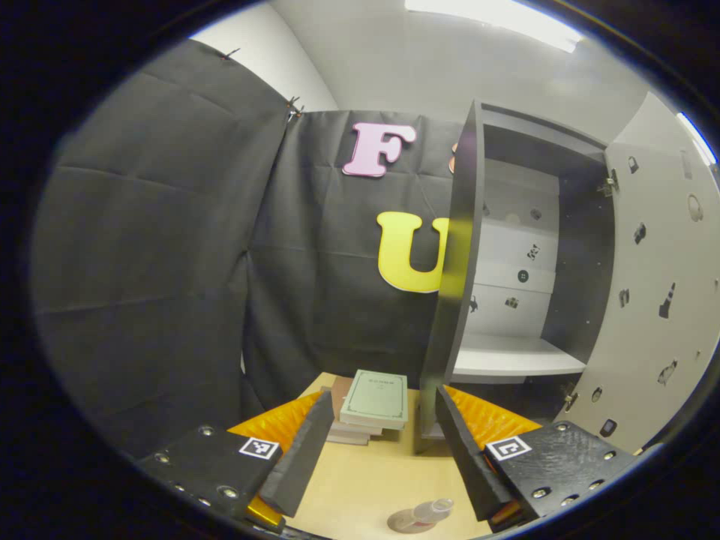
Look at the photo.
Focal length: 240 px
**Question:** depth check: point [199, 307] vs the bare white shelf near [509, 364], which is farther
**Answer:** point [199, 307]

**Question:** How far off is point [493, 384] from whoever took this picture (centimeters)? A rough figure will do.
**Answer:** 61 cm

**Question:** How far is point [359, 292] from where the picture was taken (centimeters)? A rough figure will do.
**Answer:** 88 cm

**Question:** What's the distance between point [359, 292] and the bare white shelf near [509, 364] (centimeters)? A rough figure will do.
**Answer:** 58 cm

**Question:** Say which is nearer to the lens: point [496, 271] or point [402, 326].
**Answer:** point [496, 271]

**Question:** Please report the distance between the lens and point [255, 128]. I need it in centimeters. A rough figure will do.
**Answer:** 79 cm

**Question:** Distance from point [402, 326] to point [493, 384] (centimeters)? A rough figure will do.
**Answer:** 41 cm

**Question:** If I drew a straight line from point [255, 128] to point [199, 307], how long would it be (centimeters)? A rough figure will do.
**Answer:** 84 cm

